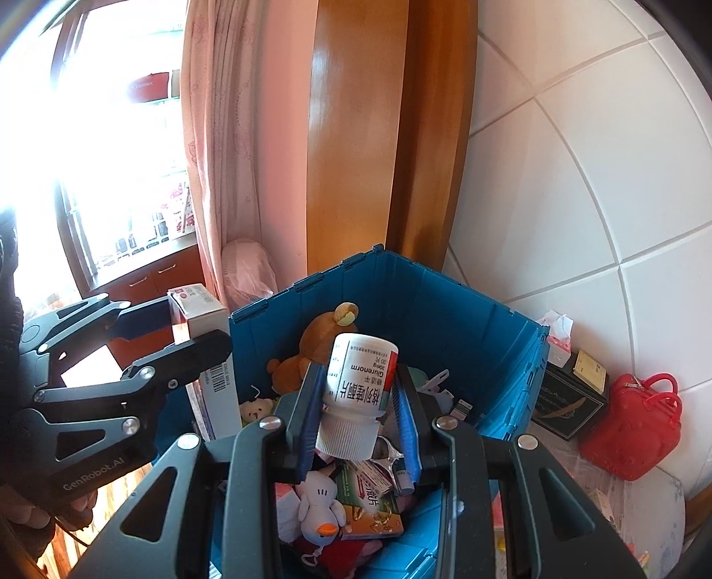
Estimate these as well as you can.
A straight line from the black box near [570, 401] to the pink curtain near [232, 156] would be 152.7cm long.
Along the camera's viewing axis, the tissue pack near [556, 334] is 48.3cm out.
The white pill bottle near [356, 383] lies at roughly 10.2cm from the camera.
